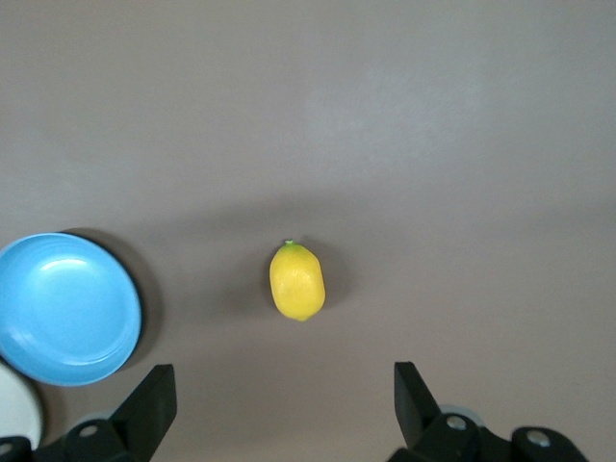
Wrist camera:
Is the width of the yellow lemon small enough for fingers that open to 3 cm? Answer in JSON. Answer: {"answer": false}
Which way must the blue plate at (65, 308) move to reach the yellow lemon, left or right? Answer in JSON. Answer: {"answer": "right"}
